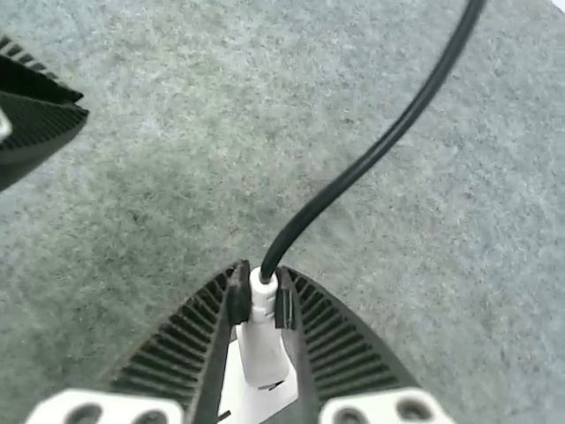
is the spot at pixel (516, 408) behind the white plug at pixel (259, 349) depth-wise Yes.
